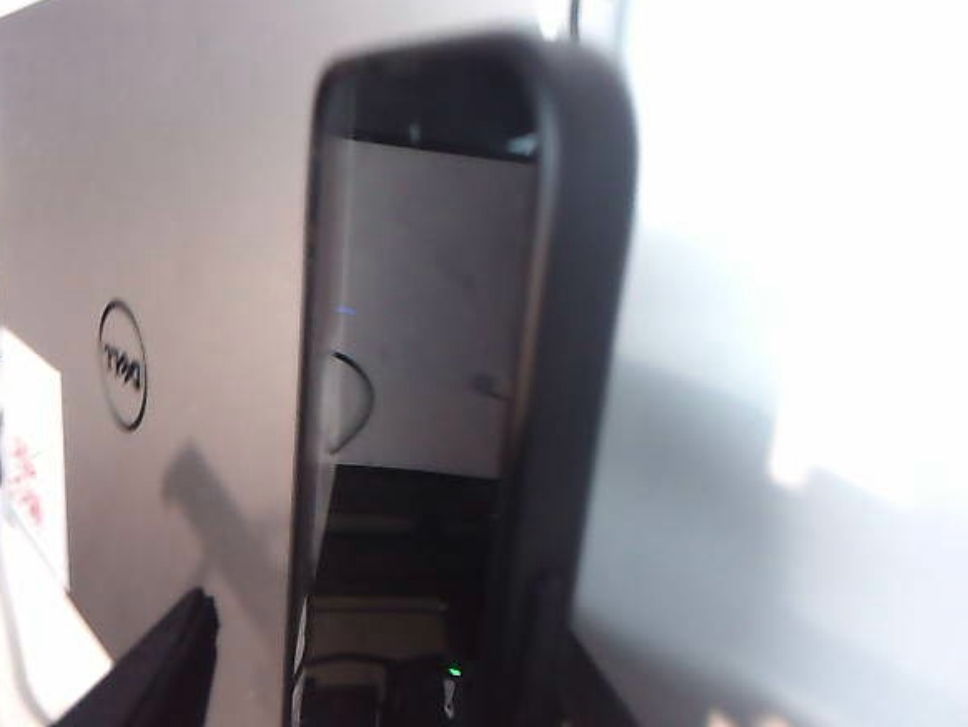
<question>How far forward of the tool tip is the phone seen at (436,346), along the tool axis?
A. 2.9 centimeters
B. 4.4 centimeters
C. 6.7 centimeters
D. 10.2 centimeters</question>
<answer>B</answer>
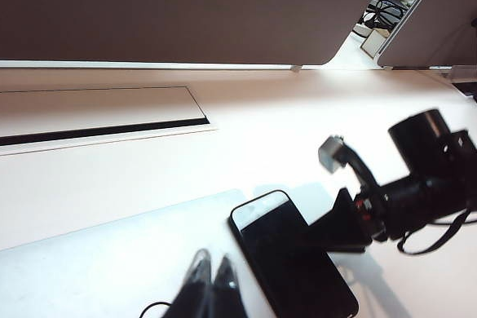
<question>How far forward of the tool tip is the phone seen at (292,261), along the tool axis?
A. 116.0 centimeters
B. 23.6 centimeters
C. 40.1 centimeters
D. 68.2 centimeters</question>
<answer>B</answer>
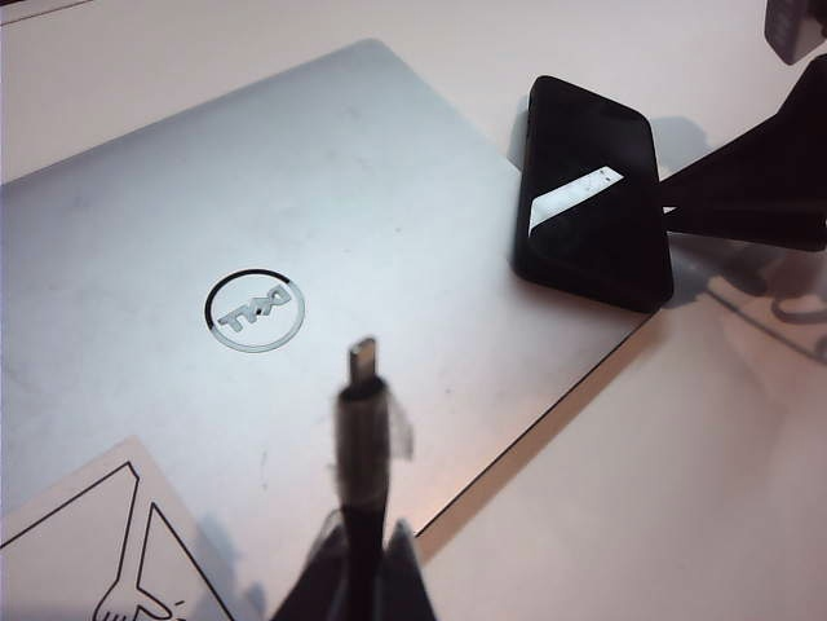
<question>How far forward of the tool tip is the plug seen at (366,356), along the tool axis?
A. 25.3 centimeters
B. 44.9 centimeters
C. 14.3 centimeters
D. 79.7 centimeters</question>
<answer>C</answer>
